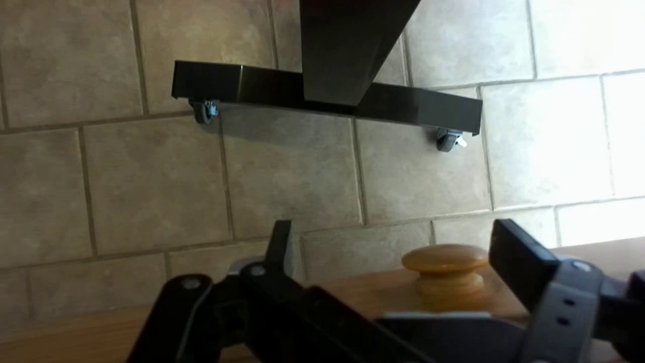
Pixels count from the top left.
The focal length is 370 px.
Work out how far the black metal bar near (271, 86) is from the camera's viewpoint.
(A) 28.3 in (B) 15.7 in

(A)

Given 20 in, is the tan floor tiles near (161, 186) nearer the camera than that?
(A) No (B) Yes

(A)

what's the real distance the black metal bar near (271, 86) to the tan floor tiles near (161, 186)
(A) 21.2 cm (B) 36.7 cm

(B)

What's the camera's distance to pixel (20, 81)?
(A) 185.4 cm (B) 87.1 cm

(B)

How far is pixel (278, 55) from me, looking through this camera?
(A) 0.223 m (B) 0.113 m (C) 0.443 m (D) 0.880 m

(D)

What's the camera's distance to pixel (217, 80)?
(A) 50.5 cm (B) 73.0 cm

(B)

